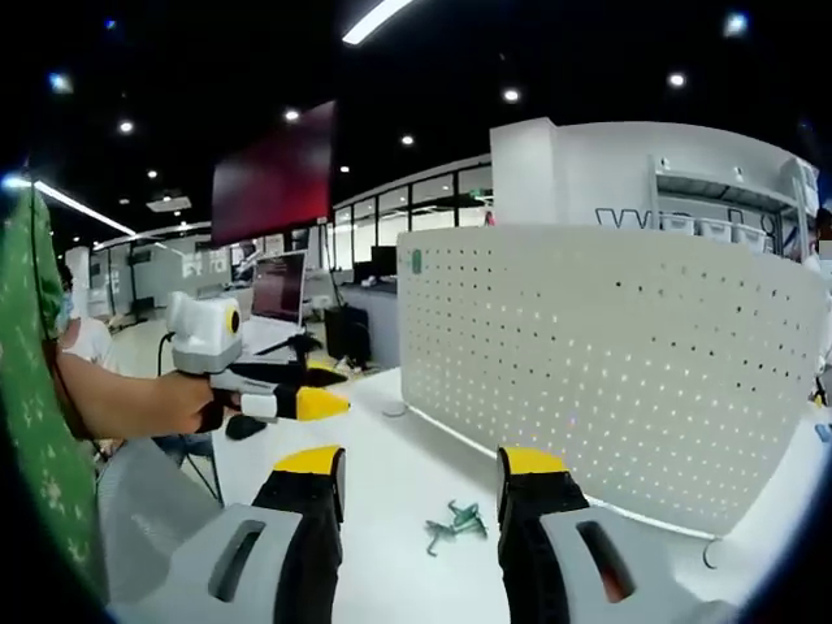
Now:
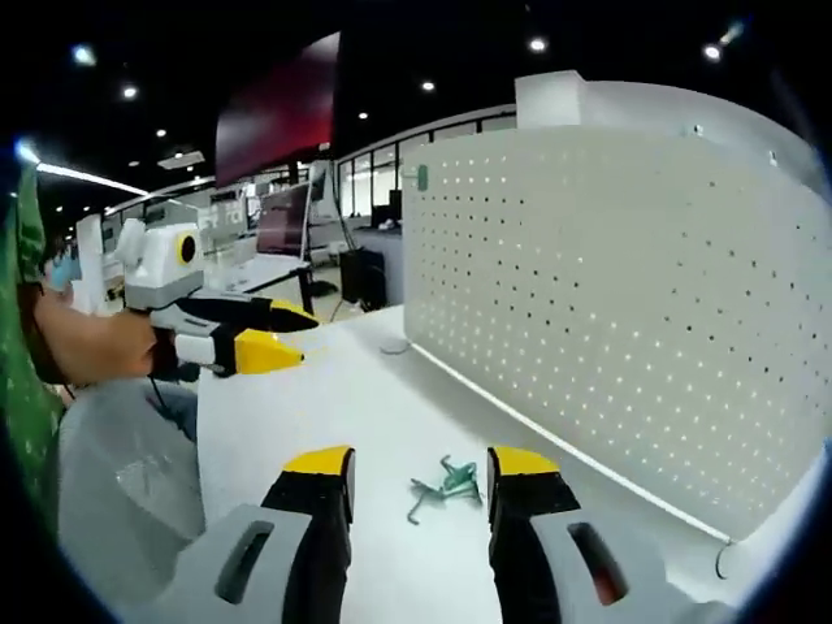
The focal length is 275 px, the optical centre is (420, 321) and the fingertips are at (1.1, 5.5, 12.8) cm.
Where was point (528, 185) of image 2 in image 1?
[513, 268]
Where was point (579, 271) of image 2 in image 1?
[561, 327]
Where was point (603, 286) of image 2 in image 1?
[586, 339]
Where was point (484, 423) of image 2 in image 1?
[481, 472]
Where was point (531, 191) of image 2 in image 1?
[515, 272]
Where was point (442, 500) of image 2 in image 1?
[453, 535]
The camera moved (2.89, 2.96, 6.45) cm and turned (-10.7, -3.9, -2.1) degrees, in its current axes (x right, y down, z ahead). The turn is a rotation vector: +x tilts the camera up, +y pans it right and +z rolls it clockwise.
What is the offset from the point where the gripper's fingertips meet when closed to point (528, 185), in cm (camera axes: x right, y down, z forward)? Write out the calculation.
Same point in image 1: (513, 268)
Lens distortion: too large to triangulate
Depth ≈ 25.6 cm
Right of the camera ≈ 11.8 cm
Down from the camera ≈ -14.9 cm
From the fingertips = (right, down, depth) − fingertips = (11.8, -14.9, 25.6) − (1.1, 5.5, 12.8) = (10.7, -20.4, 12.8) cm
Would closing now pinch that exact spot? no
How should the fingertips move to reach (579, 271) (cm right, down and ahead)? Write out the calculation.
Same point in image 1: (561, 327)
Lens distortion: too large to triangulate
Depth ≈ 23.8 cm
Right of the camera ≈ 15.8 cm
Down from the camera ≈ -5.0 cm
From the fingertips = (right, down, depth) − fingertips = (15.8, -5.0, 23.8) − (1.1, 5.5, 12.8) = (14.7, -10.5, 11.0) cm
Would closing now pinch that exact spot? no
